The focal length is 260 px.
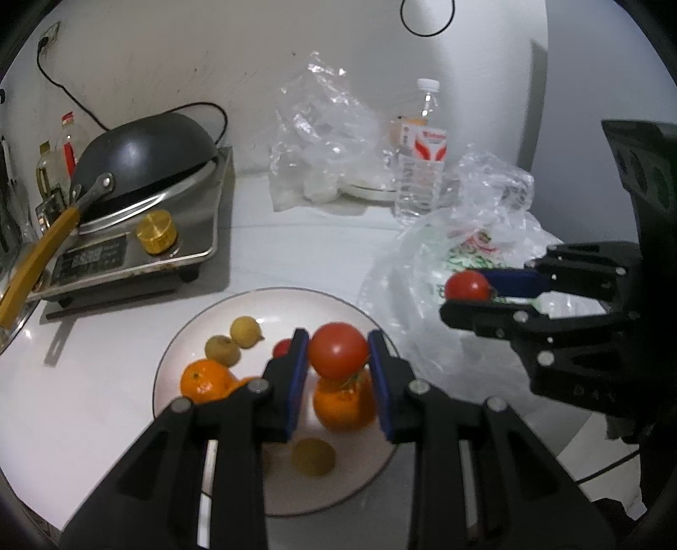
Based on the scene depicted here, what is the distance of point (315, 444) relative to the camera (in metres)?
0.127

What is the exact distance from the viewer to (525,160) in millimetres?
764

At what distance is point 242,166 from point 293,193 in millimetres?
262

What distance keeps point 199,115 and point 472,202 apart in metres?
0.585

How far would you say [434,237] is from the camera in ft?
1.004

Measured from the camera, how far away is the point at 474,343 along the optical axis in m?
0.216

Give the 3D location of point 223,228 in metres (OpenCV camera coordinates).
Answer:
(-0.172, -0.069, 0.367)

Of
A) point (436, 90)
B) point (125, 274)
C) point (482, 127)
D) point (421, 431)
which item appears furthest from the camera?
point (482, 127)

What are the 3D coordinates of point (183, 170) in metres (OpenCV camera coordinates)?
(-0.224, -0.150, 0.310)

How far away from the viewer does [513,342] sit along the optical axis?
3.68 inches

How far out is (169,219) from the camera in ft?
0.641

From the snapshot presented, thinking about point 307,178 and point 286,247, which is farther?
point 307,178

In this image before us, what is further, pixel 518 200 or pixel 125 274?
pixel 518 200

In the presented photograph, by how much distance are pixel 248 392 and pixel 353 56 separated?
0.681m

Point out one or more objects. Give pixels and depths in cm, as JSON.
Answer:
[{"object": "plate", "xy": [202, 334], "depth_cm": 18.7}, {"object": "tomato", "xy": [337, 349], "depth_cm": 10.6}]

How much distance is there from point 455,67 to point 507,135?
33.8 cm

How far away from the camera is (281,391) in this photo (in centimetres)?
7.8

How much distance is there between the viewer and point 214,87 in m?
0.427
